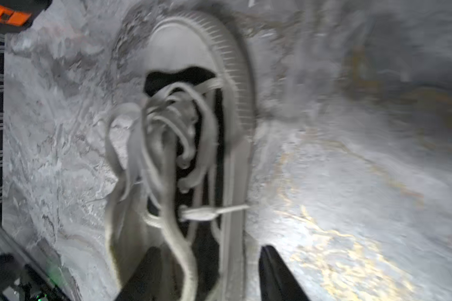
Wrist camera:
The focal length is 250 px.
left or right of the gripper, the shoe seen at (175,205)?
left

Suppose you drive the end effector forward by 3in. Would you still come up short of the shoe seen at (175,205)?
no

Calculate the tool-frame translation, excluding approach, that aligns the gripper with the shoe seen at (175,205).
left: 0.9in, down: 0.8in

